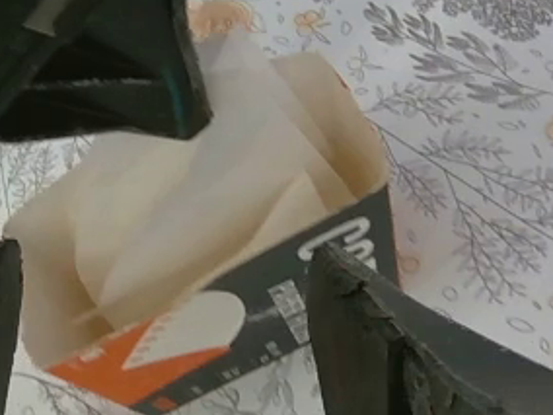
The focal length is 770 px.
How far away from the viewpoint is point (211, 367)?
0.335 m

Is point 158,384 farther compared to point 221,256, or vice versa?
point 158,384

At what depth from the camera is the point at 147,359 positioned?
0.946ft

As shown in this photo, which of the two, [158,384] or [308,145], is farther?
[158,384]

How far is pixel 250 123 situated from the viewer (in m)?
0.263

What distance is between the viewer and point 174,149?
0.273 m

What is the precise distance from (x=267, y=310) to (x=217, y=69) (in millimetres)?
107

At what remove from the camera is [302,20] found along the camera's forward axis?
438mm

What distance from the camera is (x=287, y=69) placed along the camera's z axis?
0.279 metres

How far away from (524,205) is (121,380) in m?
0.206

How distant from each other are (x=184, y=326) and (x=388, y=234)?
84 mm

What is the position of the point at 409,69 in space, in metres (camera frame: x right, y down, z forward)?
(0.069, -0.074, 0.414)

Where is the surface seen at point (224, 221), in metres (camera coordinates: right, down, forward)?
(-0.019, 0.005, 0.269)

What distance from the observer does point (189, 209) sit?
272 mm

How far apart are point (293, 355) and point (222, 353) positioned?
50 mm

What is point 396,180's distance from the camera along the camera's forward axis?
15.42 inches

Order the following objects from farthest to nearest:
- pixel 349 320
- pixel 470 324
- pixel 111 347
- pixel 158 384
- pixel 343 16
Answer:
pixel 343 16
pixel 470 324
pixel 158 384
pixel 111 347
pixel 349 320

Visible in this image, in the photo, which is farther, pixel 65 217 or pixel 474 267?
pixel 474 267

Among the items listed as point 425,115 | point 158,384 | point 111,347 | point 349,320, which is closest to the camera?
point 349,320

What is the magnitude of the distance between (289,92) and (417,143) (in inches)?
5.68

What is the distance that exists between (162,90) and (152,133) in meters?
0.019

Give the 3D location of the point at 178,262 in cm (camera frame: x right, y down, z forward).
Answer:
(-3.5, 1.9, 27.1)

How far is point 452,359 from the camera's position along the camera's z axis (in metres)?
0.092
